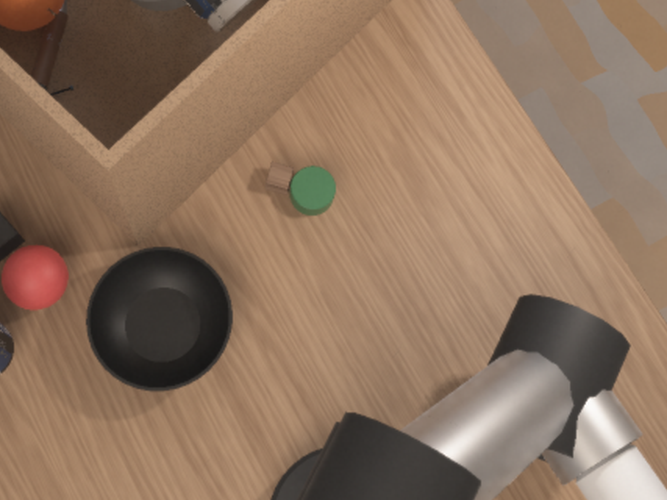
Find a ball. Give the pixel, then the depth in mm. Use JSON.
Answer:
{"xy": [35, 277], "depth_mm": 881}

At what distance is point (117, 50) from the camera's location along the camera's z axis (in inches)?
39.11

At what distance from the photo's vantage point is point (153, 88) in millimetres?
987

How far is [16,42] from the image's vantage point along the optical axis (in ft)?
3.239

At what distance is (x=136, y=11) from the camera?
1005mm

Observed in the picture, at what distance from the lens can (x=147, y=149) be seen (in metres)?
0.774

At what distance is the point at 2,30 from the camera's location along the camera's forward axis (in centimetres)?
98.9
